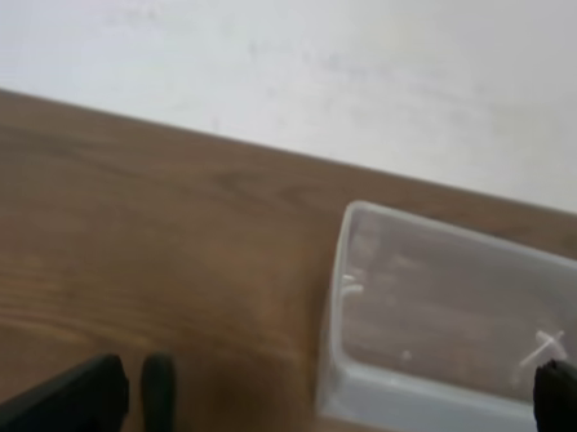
* **Euclidean distance to the container at (460, 304) from fingertips (inches):** 16.4
